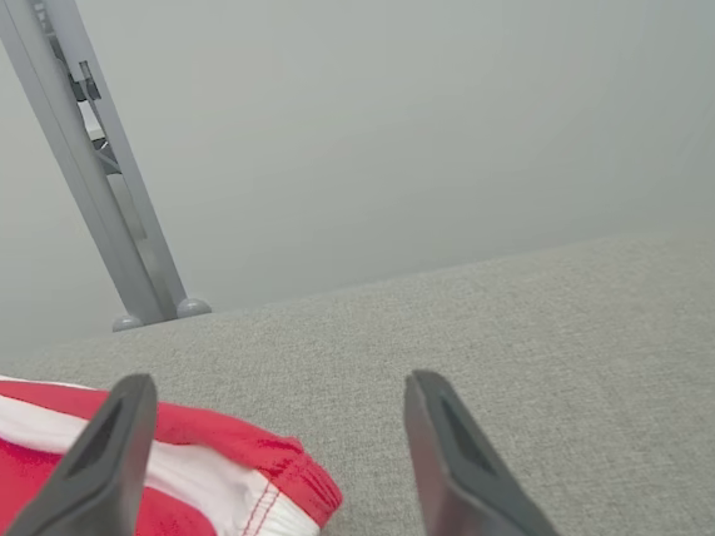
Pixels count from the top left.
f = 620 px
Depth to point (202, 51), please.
Around 57.3 cm.
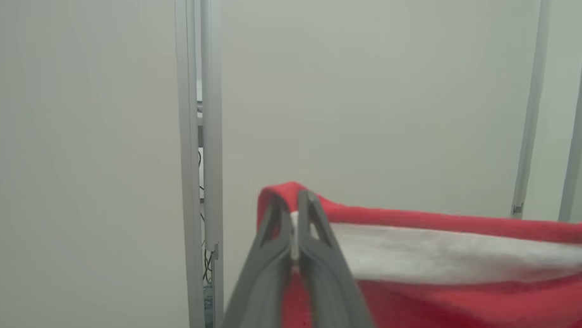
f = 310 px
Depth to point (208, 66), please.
Around 59.0 cm.
